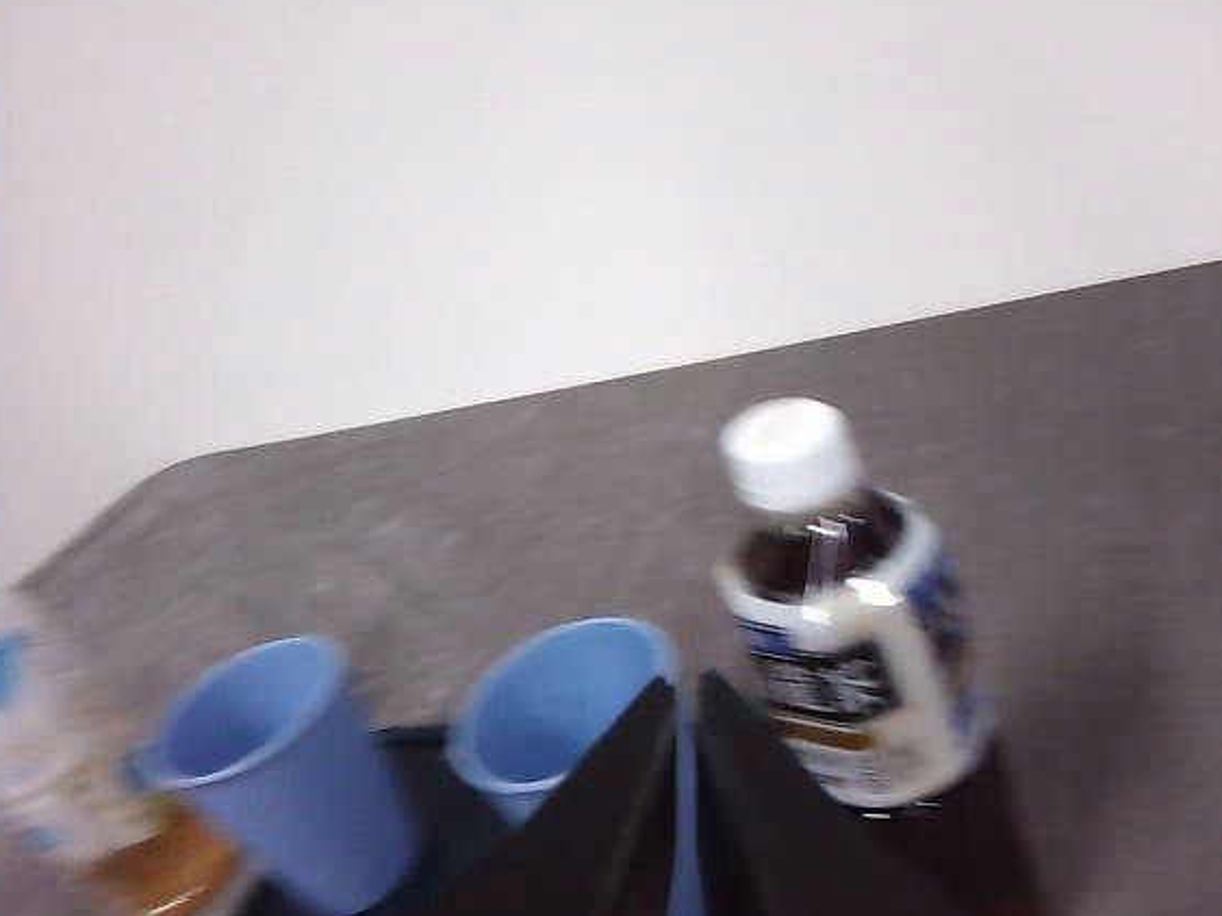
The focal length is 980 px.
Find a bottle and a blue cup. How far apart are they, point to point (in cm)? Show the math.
Bottle: pixel (841, 589), depth ~ 26.6 cm
Blue cup: pixel (324, 802), depth ~ 40.4 cm
Offset in the image plane ~ 21.6 cm
Depth offset = 40.4 - 26.6 = 13.8 cm
Total distance = sqrt(offset in the image plane**2 + depth offset**2) = sqrt(21.6**2 + 13.8**2) = 25.6 cm
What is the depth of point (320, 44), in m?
0.761
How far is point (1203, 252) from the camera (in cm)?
68.5
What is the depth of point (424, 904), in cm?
42.7
